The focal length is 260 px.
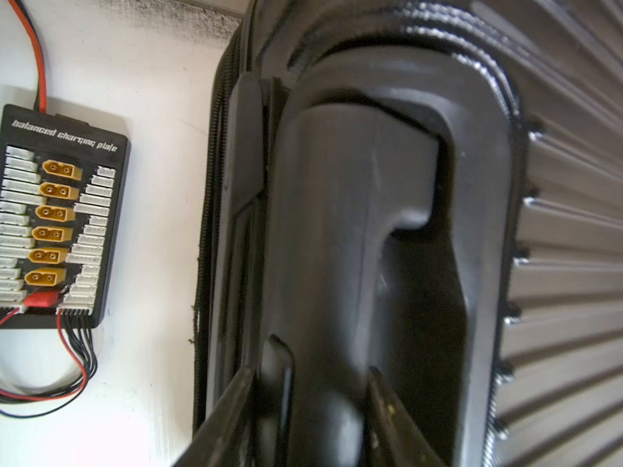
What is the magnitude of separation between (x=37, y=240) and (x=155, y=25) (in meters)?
0.180

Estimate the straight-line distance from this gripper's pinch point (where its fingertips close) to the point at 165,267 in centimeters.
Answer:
18.5

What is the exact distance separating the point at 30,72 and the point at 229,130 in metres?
0.188

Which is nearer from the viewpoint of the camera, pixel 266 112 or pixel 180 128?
pixel 266 112

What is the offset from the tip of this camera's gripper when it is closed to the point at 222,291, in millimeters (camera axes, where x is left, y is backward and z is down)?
(38, -18, -26)

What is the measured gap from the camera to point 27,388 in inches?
7.52

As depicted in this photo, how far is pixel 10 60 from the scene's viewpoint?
0.578ft

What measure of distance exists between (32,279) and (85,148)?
0.296 ft

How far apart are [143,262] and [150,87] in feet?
0.447

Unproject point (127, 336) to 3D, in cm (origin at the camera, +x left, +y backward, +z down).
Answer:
(15.4, -21.8, 8.1)

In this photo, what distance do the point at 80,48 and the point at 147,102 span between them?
51 mm

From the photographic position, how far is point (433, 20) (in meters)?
0.071

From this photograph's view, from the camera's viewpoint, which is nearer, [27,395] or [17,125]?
[17,125]

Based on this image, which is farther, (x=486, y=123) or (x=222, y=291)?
(x=222, y=291)

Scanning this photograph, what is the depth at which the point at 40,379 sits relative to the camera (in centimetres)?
19.4

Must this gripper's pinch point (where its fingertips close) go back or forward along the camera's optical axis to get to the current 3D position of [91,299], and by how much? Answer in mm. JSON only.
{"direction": "forward", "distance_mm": 99}

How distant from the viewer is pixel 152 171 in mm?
219

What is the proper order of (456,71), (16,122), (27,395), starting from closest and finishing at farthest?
(456,71)
(16,122)
(27,395)

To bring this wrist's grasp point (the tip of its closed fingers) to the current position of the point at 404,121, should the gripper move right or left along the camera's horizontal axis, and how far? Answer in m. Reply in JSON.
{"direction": "right", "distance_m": 0.027}

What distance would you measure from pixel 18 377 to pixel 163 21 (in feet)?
0.918

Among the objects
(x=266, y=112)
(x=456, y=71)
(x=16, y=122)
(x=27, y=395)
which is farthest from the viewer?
(x=27, y=395)

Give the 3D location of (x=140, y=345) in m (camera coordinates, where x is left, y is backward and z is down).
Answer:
(0.146, -0.223, 0.090)

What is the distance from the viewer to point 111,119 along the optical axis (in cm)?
20.4

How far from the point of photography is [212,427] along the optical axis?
65mm

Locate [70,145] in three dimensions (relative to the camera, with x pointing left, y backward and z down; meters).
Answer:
(0.169, -0.181, -0.058)

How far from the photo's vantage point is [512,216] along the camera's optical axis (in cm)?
9.2

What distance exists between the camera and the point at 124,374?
0.219 metres
